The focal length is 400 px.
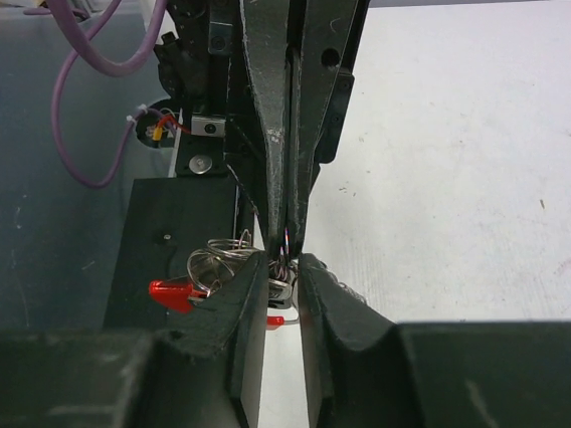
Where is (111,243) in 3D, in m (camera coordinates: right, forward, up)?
(-0.208, 0.473, -0.035)

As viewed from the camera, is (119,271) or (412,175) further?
(412,175)

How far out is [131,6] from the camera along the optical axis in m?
0.691

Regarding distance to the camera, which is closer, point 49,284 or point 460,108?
point 49,284

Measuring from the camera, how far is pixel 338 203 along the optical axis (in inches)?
19.02

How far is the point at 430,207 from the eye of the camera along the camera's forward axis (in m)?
0.473

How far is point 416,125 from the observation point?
0.536 meters

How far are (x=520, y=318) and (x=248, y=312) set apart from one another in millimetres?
411

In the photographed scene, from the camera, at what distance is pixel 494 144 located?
1.685 ft

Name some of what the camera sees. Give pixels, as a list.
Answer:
- keys (283,278)
- red tag (172,291)

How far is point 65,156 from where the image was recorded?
0.527m

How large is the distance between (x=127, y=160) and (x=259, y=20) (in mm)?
433

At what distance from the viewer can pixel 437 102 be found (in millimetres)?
554

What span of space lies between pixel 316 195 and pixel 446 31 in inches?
14.74

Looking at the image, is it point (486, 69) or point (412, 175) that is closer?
point (412, 175)

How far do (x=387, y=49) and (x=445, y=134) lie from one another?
0.182 m

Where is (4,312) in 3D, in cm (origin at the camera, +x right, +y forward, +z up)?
(-31.1, 43.7, -11.0)

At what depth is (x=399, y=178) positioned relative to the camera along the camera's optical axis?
49.6 centimetres
